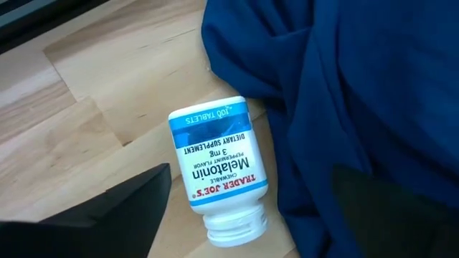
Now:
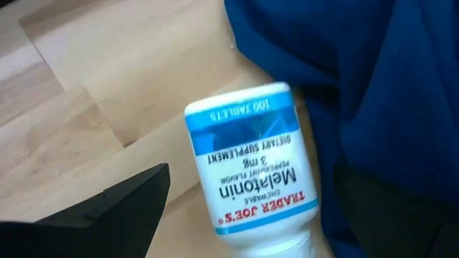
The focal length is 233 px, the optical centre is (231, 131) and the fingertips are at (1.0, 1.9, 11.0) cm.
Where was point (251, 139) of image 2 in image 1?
[215, 136]
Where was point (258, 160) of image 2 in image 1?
[220, 151]
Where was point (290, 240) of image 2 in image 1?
[246, 210]
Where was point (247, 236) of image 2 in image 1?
[213, 207]
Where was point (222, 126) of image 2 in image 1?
[194, 127]
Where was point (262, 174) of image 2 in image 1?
[223, 162]
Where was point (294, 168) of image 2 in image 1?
[247, 157]
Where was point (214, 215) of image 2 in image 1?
[189, 191]
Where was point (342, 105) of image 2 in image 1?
[287, 113]
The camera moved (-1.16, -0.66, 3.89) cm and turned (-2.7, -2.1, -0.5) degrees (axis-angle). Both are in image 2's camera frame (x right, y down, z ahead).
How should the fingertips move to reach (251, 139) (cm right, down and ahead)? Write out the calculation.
Match in image 1: (215, 136)
Lens distortion: small
Without the rotation = (215, 136) rotated by (2.7, 2.1, 0.5) degrees = (224, 125)
Disparity in x = 224 − 251 = -27 px
Pixels from centre = 224 − 231 = -7 px
Depth = (focal length × move right − pixels from centre × move ahead) / disparity = (233 × (-1.16) − (-7) × 3.89) / (-27) = (-270.28 − (-27.23)) / (-27) = -243.05 / (-27) = 9.0 cm
Right of the camera = (x − centre x) × depth / focal length = (251 − 231) × 9.0 / 233 = 0.8 cm
Down from the camera = (y − centre y) × depth / focal length = (139 − 131) × 9.0 / 233 = 0.3 cm
From the fingertips = (right, down, depth) − fingertips = (0.8, 0.3, 9.0) − (1.0, 1.9, 11.0) = (-0.2, -1.6, -2.0) cm
Between the fingers? no
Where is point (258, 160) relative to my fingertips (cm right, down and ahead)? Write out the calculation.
Match in image 1: (220, 151)
Lens distortion: small
Without the rotation = (220, 151) rotated by (2.7, 2.1, 0.5) degrees = (228, 140)
Disparity in x = 228 − 258 = -30 px
Pixels from centre = 228 − 231 = -3 px
Depth = (focal length × move right − pixels from centre × move ahead) / disparity = (233 × (-1.16) − (-3) × 3.89) / (-30) = (-270.28 − (-11.67)) / (-30) = -258.61 / (-30) = 8.6 cm
Right of the camera = (x − centre x) × depth / focal length = (258 − 231) × 8.6 / 233 = 1.0 cm
Down from the camera = (y − centre y) × depth / focal length = (160 − 131) × 8.6 / 233 = 1.1 cm
From the fingertips = (right, down, depth) − fingertips = (1.0, 1.1, 8.6) − (1.0, 1.9, 11.0) = (0.0, -0.8, -2.4) cm
Between the fingers? maybe
